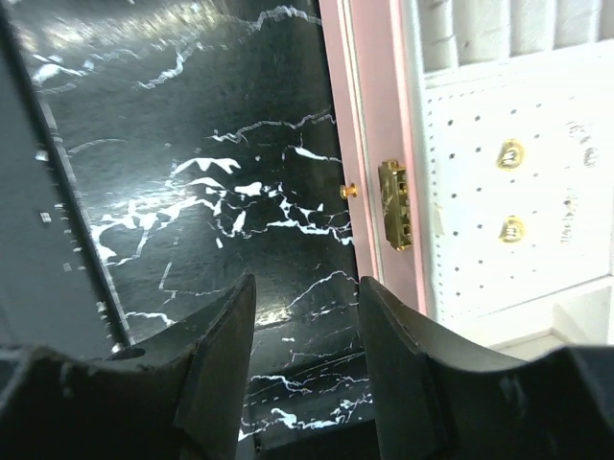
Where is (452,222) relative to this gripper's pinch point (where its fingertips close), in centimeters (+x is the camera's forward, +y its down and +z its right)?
(0.6, -2.4, 6.0)

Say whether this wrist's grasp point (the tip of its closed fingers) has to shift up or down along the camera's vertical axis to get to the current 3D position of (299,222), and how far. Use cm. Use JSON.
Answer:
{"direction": "up", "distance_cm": 2.6}

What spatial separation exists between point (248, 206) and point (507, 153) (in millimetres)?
132

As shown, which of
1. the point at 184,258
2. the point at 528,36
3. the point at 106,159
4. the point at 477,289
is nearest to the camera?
the point at 528,36

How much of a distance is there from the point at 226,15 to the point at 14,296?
18.4cm

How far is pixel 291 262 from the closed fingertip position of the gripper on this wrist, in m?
0.08

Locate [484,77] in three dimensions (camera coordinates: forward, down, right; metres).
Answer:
(0.140, -0.059, 0.065)

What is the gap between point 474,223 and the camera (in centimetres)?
15.8

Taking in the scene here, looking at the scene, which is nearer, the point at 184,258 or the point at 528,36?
the point at 528,36

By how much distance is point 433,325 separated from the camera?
0.305 feet

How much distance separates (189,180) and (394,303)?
0.457ft

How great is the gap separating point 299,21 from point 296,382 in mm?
219

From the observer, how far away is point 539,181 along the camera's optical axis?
6.32 inches

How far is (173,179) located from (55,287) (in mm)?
87

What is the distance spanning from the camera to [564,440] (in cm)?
3.5

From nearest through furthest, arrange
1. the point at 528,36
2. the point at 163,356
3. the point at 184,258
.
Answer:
the point at 163,356 < the point at 528,36 < the point at 184,258

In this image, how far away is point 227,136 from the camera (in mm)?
202

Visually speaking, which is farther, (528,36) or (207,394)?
(528,36)

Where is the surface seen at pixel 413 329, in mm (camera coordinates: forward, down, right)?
(90, 23, 25)

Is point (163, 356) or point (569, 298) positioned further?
point (569, 298)

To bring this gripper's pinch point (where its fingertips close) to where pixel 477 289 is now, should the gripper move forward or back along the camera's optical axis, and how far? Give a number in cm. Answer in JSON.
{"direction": "forward", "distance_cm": 1.9}

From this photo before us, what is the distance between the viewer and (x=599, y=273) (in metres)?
0.18

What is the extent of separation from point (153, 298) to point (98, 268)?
0.03m

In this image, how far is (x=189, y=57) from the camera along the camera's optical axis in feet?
0.62

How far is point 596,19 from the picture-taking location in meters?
0.15

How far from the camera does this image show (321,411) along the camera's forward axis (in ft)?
0.86

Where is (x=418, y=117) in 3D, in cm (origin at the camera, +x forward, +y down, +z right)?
(13.6, -4.2, 3.9)
